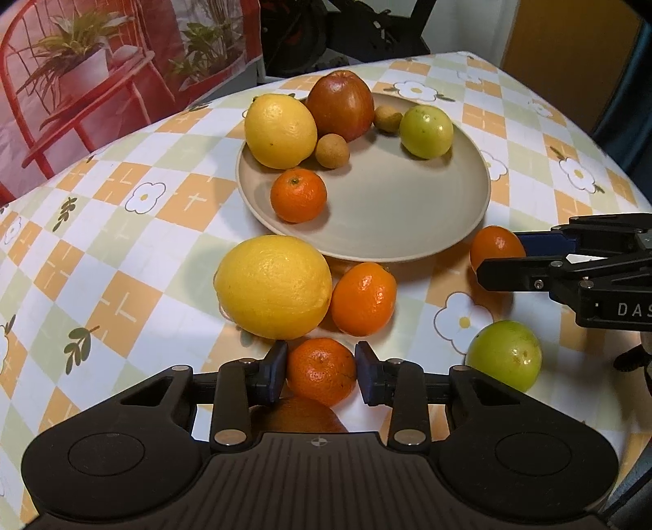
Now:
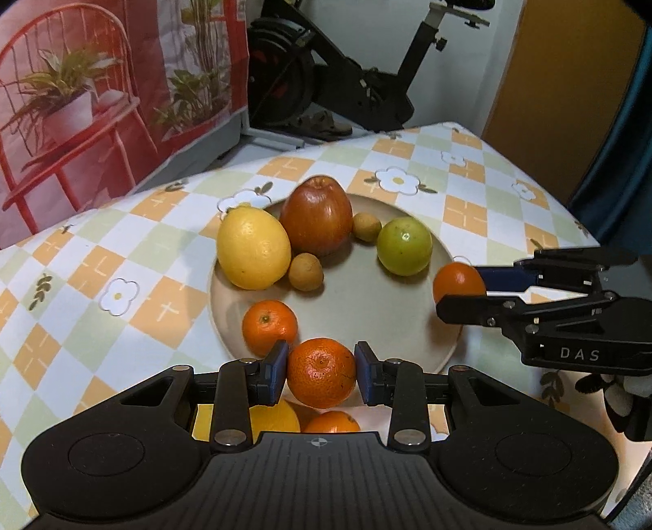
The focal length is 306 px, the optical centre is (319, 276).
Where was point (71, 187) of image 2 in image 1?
[91, 140]
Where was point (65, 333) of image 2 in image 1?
[89, 241]
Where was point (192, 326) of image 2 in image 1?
[220, 209]
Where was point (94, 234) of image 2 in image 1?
[119, 154]
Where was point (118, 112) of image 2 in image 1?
[134, 66]
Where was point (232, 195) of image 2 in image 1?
hidden
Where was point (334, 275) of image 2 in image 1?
[359, 158]
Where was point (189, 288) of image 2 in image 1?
[216, 179]
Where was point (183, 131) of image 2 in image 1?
[200, 81]
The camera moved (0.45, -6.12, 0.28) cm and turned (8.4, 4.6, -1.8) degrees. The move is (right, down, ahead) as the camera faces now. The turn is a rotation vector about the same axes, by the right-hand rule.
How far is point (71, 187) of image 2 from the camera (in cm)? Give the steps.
Same point in image 1: (91, 140)
Lens distortion: too large to triangulate
Depth ≈ 54.3 cm
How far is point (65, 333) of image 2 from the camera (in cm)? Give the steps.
Same point in image 1: (89, 241)
Lens distortion: too large to triangulate
Depth ≈ 20.6 cm
